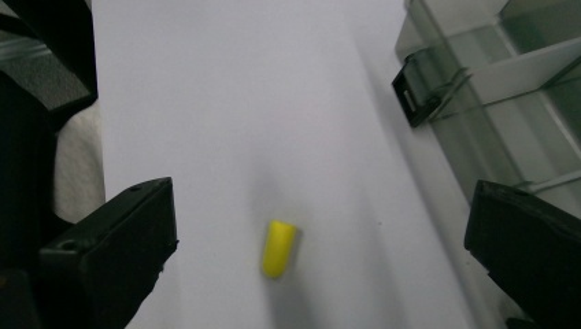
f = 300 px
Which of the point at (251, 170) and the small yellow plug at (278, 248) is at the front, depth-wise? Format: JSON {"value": "small yellow plug at (278, 248)"}
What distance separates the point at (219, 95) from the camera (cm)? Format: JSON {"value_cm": 17.1}
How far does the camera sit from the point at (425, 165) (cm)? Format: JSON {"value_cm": 14.9}
